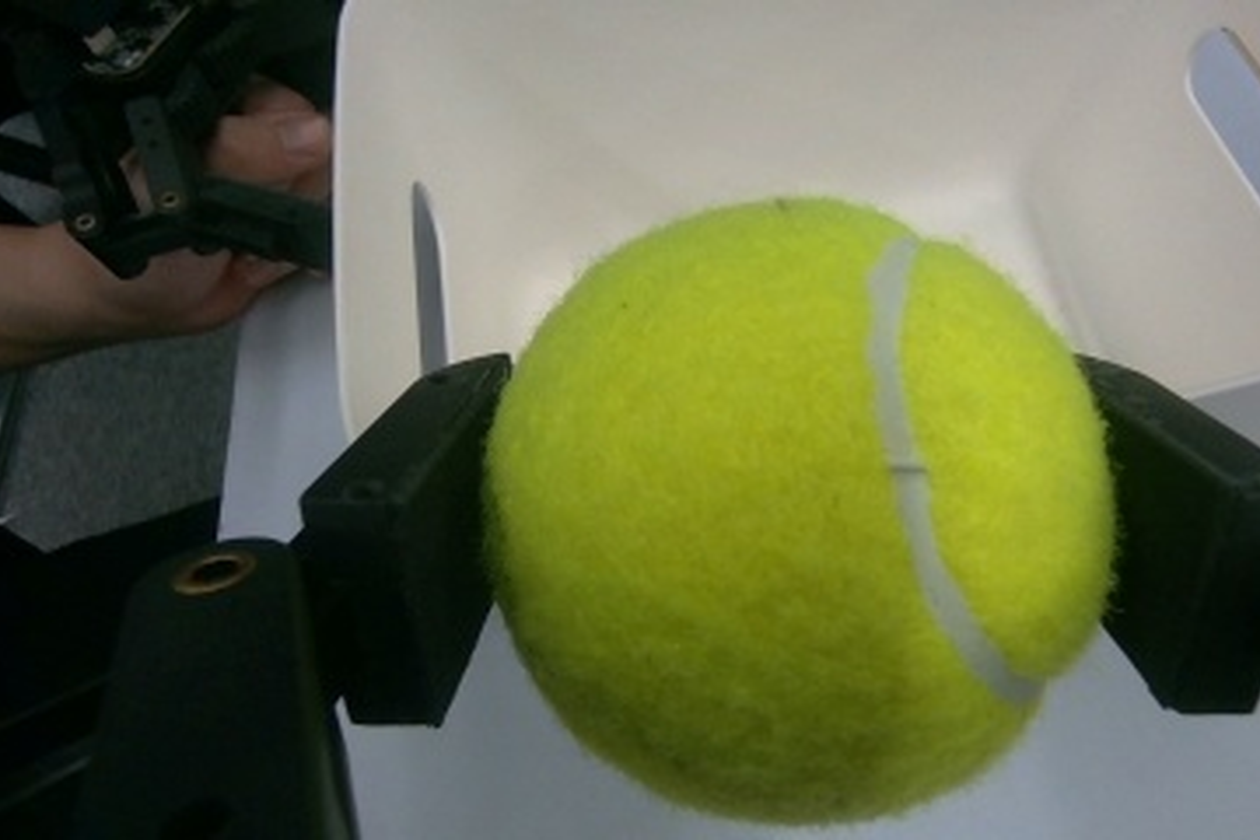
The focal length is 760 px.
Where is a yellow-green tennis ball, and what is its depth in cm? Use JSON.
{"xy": [799, 484], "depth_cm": 6.7}
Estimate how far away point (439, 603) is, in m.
0.077
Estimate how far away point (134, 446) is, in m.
1.101
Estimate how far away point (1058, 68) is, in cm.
29.5
